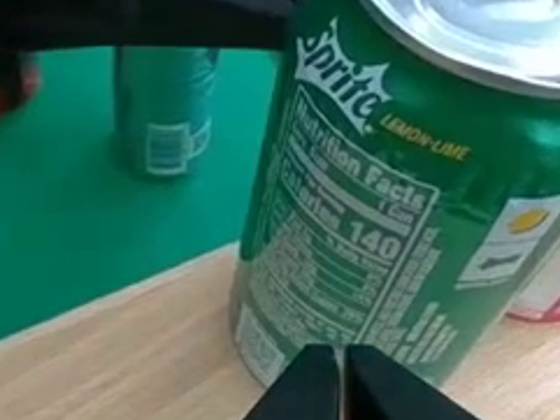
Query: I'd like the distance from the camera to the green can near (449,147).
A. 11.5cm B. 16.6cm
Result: A
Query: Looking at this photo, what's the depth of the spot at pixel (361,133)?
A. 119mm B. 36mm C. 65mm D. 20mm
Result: A
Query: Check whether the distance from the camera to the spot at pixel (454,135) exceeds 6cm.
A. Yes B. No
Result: A
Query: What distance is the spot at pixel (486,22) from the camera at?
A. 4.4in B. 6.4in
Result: A
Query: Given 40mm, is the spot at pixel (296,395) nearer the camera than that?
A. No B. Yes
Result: A
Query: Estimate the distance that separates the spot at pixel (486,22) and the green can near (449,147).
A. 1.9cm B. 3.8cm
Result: A
